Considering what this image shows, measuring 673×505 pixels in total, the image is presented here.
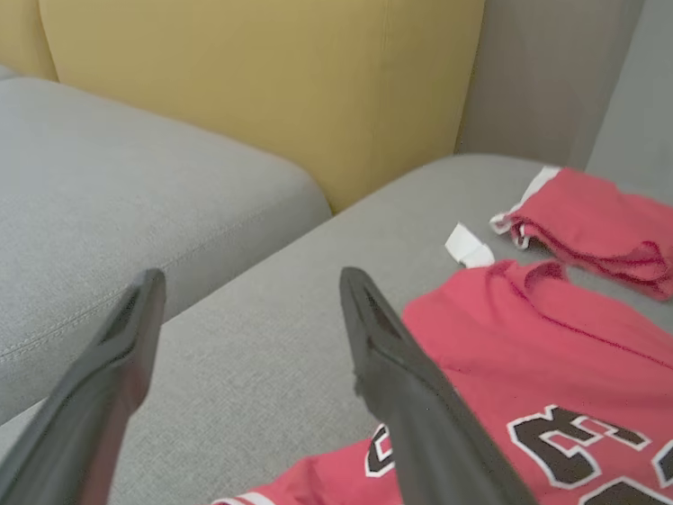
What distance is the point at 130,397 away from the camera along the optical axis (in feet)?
0.243

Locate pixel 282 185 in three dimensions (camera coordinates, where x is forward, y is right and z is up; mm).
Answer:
(627, -77, 96)

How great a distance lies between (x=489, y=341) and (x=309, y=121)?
48.0 cm

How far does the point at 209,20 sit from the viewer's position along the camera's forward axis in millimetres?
727

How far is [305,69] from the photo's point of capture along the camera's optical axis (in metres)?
0.656

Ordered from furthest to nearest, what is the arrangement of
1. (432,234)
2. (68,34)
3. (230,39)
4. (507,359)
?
1. (68,34)
2. (230,39)
3. (432,234)
4. (507,359)

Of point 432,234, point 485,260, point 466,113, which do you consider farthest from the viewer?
point 466,113

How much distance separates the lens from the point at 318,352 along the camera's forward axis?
1.044ft

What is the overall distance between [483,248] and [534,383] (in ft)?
0.466

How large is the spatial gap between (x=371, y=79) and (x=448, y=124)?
23.1 centimetres

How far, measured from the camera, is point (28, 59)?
119.9 centimetres

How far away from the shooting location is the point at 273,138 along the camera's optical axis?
0.749 meters

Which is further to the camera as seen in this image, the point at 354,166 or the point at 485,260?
the point at 354,166

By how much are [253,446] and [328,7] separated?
22.32 inches

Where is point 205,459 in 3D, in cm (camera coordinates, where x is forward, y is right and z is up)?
(24.5, -7.5, -12.0)

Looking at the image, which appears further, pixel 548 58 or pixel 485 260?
pixel 548 58

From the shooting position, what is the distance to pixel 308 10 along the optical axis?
2.020 feet

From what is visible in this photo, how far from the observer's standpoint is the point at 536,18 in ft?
2.451

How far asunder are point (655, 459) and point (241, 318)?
0.857 ft

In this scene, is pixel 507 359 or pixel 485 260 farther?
pixel 485 260

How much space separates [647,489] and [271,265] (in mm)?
308

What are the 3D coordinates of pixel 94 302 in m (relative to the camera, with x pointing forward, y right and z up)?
(0.412, -0.244, -0.051)

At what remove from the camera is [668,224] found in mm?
446
